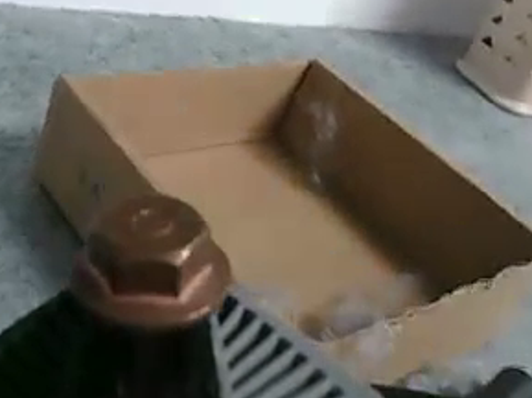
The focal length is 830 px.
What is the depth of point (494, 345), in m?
0.376
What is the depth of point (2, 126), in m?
0.417
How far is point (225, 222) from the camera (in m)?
0.395
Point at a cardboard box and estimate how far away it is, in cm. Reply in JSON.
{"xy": [332, 209], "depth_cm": 42.5}
